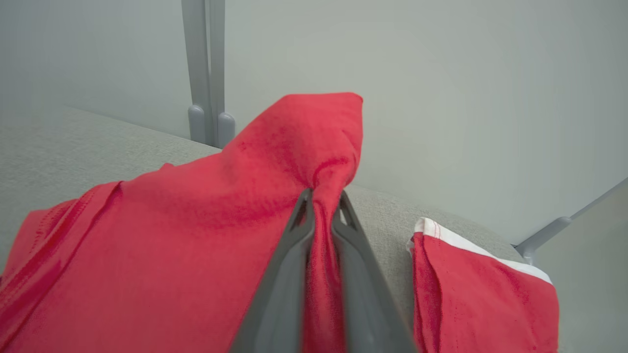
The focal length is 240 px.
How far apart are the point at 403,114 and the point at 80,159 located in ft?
1.743

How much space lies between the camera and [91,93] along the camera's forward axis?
0.577 meters

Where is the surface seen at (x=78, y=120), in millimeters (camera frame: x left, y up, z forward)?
(282, 66, 281)

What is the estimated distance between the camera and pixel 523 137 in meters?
0.524

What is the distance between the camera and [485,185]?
624 millimetres

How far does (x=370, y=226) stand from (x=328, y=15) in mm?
370

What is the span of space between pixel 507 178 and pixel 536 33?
343 millimetres

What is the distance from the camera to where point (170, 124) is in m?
0.614

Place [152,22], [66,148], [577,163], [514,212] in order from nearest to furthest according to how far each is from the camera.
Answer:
1. [66,148]
2. [152,22]
3. [577,163]
4. [514,212]

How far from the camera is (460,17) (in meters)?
0.397

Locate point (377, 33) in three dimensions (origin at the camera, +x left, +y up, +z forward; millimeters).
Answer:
(-116, 256, 429)

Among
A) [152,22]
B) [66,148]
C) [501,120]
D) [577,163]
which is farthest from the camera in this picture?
[577,163]

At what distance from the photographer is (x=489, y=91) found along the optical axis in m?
0.470

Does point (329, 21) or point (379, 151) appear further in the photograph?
point (379, 151)

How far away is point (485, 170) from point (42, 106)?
830mm

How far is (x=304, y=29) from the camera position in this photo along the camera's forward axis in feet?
1.439

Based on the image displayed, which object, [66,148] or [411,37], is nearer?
[66,148]

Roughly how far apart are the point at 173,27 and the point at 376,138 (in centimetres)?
48.0

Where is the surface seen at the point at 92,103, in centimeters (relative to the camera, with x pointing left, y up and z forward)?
(56.1, 18.4, 59.5)

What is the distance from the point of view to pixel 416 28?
0.416 meters

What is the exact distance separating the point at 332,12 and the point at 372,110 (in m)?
0.204

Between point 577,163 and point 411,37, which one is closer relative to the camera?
point 411,37

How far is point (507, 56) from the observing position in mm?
425
